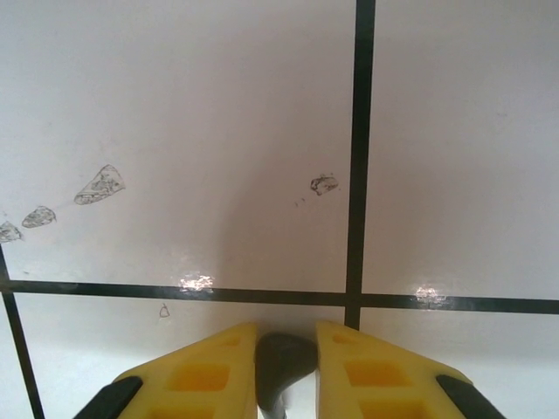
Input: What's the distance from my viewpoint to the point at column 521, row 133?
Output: Maybe 2.9 inches.
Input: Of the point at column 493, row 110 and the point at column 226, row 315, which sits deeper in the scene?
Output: The point at column 226, row 315 is further away.
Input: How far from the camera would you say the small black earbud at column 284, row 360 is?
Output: About 3.5 inches from the camera.
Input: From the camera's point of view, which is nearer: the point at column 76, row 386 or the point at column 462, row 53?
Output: That's the point at column 462, row 53.
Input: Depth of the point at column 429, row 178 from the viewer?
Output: Depth: 3.1 inches.
